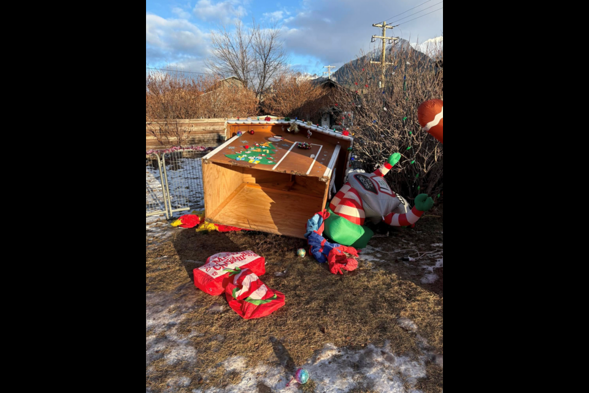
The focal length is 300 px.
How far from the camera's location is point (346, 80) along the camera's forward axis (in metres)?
10.2

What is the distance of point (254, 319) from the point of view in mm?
3412

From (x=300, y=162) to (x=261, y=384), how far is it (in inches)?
132

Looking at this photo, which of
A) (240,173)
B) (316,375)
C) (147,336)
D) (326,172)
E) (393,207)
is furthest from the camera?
(240,173)

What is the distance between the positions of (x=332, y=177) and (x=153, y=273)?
3327mm

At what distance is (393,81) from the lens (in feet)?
23.0

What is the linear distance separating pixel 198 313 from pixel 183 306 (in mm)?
268

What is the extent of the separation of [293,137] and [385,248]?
117 inches

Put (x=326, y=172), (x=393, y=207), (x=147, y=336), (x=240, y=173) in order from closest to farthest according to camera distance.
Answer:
(x=147, y=336), (x=326, y=172), (x=393, y=207), (x=240, y=173)

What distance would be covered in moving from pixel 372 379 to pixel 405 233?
11.9 ft

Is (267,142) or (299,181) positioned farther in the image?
(299,181)

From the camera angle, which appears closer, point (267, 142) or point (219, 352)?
point (219, 352)

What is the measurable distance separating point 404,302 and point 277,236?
103 inches

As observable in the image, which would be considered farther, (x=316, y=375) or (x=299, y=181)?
(x=299, y=181)

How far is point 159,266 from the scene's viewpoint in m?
4.61

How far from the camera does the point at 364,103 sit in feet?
23.9

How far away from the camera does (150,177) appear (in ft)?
31.4

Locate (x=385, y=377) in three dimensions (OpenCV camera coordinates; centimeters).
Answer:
(80, 158, 263)

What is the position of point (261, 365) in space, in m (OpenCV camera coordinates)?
(-0.31, 1.55, 2.78)

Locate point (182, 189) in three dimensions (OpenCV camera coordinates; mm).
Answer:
(-3218, -203, 8648)

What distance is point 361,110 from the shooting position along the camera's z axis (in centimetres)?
785

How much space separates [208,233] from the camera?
577cm

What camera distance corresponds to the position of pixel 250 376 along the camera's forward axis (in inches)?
105
